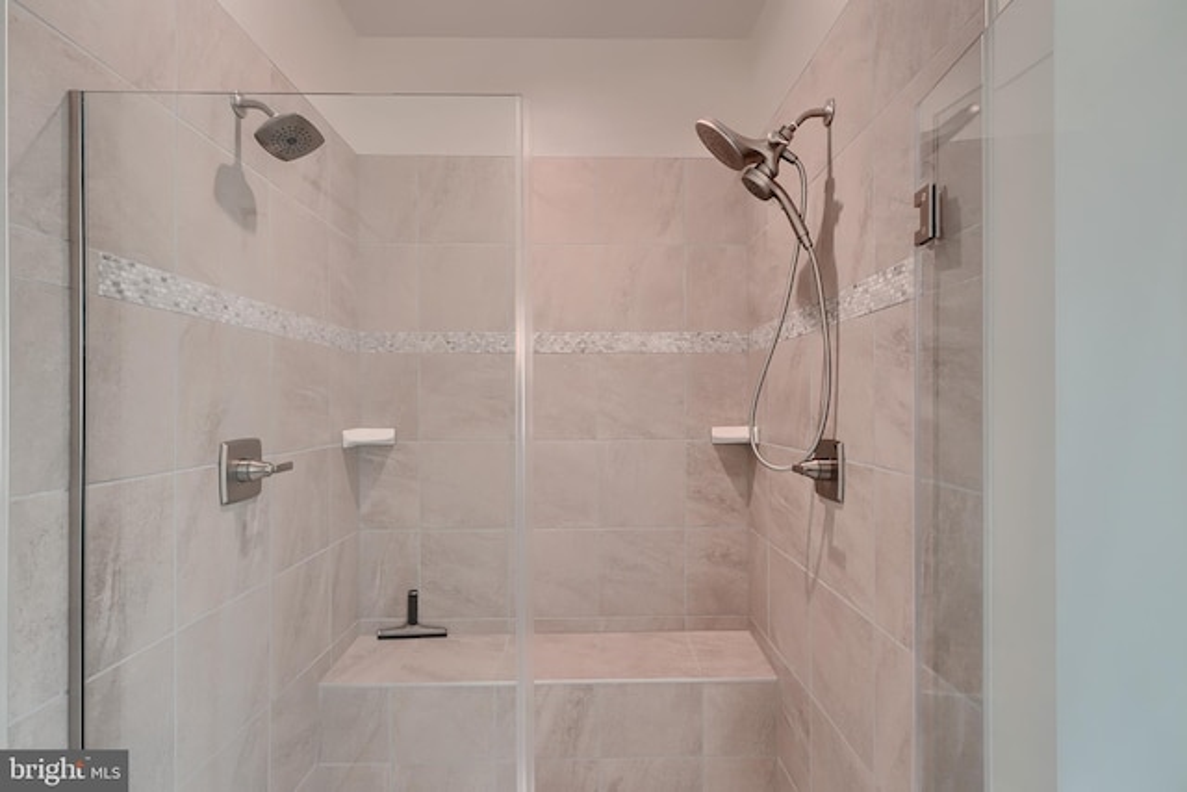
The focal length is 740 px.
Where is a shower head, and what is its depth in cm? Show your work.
Location: (755, 147)
Opposite edges: (709, 151), (831, 123)
Apparent size = sqrt((831 - 709)**2 + (151 - 123)**2) = 125 px
Physical size ~ 36.1 cm
Distance from the camera = focal length * physical size / apparent size = 740 * 36.1 / 125 = 213.7 cm
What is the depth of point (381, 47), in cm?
289.3
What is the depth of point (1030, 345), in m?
0.97
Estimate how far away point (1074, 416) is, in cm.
93.6
